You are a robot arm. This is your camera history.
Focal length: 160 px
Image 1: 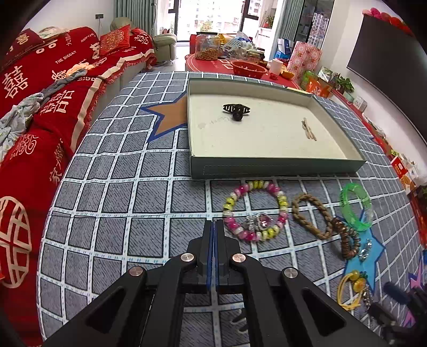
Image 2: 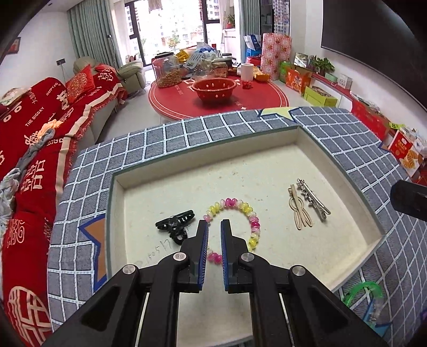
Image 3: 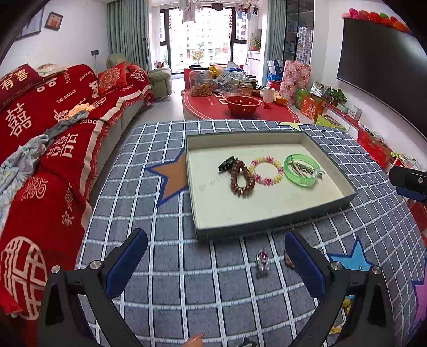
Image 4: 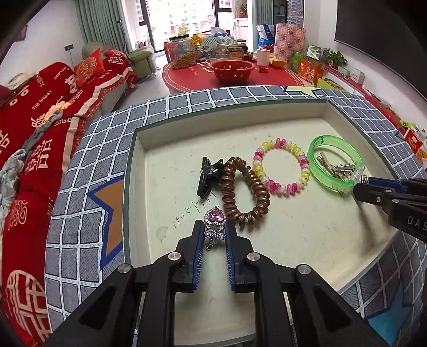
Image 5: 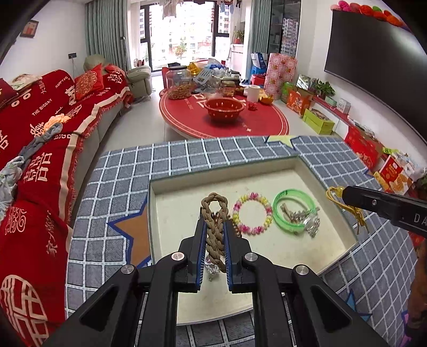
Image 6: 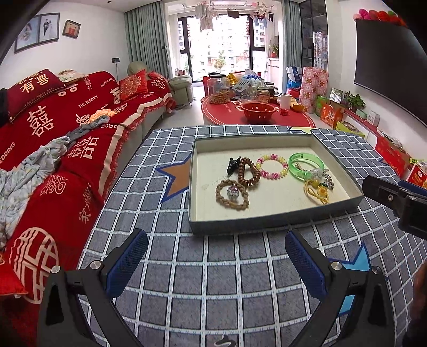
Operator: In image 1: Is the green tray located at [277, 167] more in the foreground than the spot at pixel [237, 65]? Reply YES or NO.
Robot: YES
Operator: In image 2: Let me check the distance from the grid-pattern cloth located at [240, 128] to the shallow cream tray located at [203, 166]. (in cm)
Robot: 11.6 cm
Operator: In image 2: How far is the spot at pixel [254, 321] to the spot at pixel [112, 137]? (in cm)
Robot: 169.7 cm
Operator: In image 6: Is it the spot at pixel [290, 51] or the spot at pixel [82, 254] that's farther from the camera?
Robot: the spot at pixel [290, 51]
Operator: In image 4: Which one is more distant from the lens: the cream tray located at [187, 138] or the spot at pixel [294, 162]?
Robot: the cream tray located at [187, 138]
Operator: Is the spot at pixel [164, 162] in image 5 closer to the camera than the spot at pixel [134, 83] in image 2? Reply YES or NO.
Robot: YES
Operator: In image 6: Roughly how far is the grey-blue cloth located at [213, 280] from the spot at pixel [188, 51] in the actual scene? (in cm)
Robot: 493.8 cm
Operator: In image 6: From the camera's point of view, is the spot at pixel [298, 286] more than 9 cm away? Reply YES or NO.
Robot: YES
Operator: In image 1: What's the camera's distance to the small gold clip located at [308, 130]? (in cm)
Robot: 25.8 cm
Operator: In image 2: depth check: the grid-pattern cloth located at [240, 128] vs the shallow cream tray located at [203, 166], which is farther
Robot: the grid-pattern cloth
